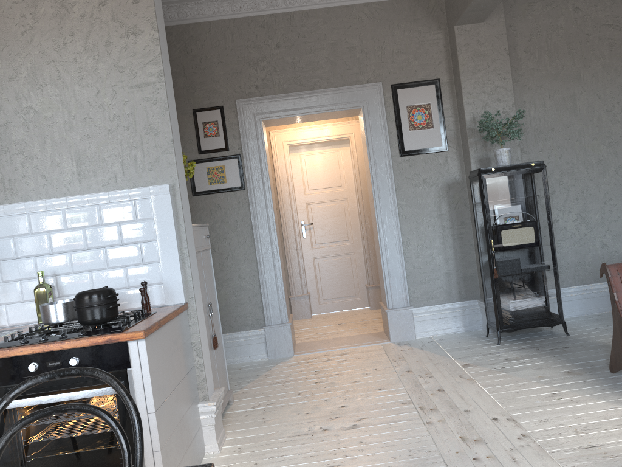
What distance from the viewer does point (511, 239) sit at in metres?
4.43

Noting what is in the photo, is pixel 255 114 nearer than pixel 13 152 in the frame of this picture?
No

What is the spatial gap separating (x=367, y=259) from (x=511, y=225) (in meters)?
2.64

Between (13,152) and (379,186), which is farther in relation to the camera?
(379,186)

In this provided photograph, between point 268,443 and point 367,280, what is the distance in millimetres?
4033

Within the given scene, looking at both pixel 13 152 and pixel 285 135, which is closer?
pixel 13 152

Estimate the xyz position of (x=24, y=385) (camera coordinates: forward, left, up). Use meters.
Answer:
(1.37, 0.79, -0.39)

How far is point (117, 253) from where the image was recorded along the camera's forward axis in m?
2.94

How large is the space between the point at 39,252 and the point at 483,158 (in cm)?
360

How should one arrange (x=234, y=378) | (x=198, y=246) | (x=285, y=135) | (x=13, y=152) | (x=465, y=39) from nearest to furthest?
(x=13, y=152) < (x=198, y=246) < (x=234, y=378) < (x=465, y=39) < (x=285, y=135)

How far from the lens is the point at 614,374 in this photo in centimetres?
343

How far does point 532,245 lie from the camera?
14.6 feet

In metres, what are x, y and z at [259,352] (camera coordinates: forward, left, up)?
(4.99, 0.70, -1.11)

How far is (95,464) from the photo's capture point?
7.39ft

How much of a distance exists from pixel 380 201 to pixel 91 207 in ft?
8.88

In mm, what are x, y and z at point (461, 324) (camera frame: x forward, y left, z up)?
(5049, -1193, -852)

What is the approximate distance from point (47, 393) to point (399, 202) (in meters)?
3.45

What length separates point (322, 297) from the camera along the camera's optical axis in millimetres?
6993

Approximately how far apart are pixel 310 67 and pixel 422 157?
1326 mm

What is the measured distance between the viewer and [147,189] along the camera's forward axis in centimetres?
294

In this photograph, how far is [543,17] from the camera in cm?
503

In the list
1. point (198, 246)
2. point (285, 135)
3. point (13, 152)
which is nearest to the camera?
point (13, 152)

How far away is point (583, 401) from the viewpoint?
3056 millimetres
